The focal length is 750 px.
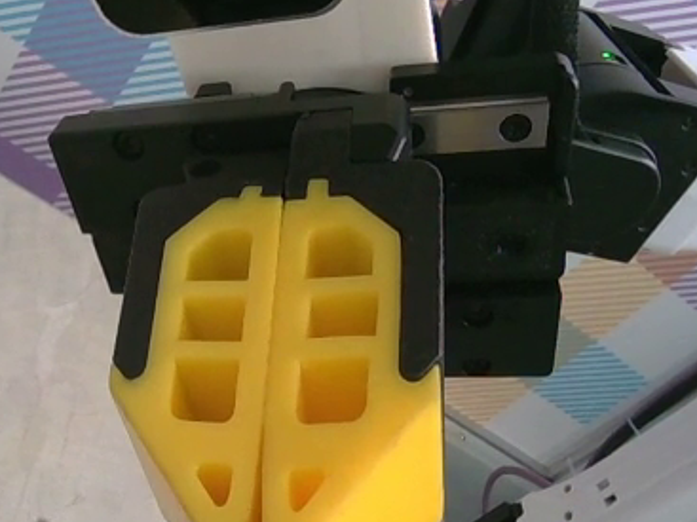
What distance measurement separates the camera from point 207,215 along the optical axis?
12.6 centimetres

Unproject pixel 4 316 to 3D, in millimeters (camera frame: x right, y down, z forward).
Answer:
(-244, 38, 507)

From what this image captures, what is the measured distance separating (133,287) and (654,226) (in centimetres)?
18.4

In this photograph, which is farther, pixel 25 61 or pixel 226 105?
pixel 25 61

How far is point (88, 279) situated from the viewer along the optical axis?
0.594 m

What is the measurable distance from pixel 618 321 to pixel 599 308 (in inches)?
1.11

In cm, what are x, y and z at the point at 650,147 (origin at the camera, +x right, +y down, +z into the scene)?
(9.1, -3.4, 24.1)

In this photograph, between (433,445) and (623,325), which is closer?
(433,445)

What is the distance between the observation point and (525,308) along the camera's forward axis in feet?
0.532

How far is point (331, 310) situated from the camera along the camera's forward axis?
0.378ft

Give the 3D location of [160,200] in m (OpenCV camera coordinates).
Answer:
(-0.033, -0.011, 0.130)

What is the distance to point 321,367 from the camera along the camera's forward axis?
109 millimetres

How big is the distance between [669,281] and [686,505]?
372mm

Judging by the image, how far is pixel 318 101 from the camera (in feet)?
0.469

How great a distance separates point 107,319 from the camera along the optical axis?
575 mm

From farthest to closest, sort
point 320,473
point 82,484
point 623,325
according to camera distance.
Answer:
1. point 623,325
2. point 82,484
3. point 320,473

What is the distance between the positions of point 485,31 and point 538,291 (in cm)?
10.6

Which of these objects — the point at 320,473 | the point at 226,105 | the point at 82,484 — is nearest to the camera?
the point at 320,473

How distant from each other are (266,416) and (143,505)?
413 mm

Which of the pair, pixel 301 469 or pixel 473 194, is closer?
pixel 301 469

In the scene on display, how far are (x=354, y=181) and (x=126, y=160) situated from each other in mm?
49

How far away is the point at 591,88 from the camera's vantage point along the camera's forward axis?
0.232 metres

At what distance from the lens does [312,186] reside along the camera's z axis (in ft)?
0.416
